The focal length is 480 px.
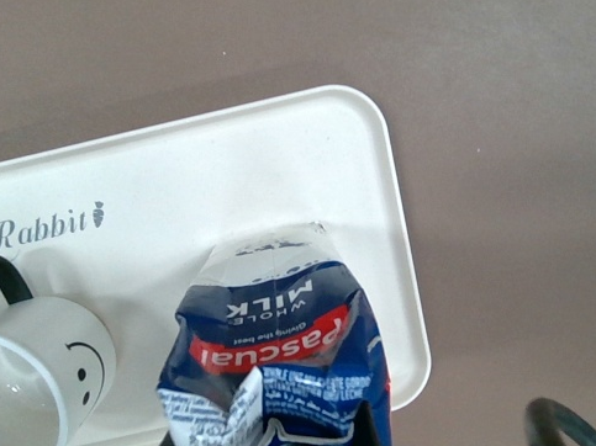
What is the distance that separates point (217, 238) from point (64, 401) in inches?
5.03

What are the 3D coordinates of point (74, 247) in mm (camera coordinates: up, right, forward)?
(-16, -145, 311)

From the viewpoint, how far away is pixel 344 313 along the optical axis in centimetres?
15.8

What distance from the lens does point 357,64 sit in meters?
0.30

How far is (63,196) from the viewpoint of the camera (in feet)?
1.01

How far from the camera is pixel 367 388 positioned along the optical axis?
0.13m

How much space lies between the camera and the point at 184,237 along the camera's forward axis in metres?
0.31

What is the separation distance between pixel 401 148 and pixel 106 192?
19.1 centimetres

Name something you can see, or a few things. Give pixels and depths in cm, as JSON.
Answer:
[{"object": "tray", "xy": [217, 174], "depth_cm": 30.5}, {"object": "milk", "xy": [268, 336], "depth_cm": 14.9}]

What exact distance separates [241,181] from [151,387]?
156 mm

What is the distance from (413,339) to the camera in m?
0.32

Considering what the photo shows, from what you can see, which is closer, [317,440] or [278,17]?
[317,440]

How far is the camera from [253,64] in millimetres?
304

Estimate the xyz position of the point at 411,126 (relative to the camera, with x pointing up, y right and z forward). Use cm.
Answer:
(6.2, 7.3, 31.0)

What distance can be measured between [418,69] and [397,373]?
20.3 cm

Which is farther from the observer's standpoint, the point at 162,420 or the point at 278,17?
the point at 162,420

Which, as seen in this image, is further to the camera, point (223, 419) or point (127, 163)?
point (127, 163)

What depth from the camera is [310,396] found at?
127mm
